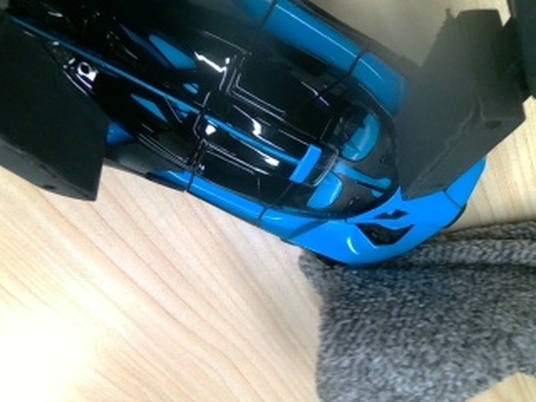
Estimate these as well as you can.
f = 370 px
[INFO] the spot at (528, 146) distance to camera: 13 centimetres.
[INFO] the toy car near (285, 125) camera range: 8 centimetres.
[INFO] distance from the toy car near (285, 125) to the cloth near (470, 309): 9 centimetres.
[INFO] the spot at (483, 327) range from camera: 11 centimetres.
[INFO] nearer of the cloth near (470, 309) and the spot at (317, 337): The cloth near (470, 309).
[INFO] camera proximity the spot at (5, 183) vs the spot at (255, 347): The spot at (5, 183).
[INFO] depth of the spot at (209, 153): 9 centimetres.
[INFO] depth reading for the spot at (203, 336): 18 centimetres.
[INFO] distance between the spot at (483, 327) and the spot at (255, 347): 11 centimetres.
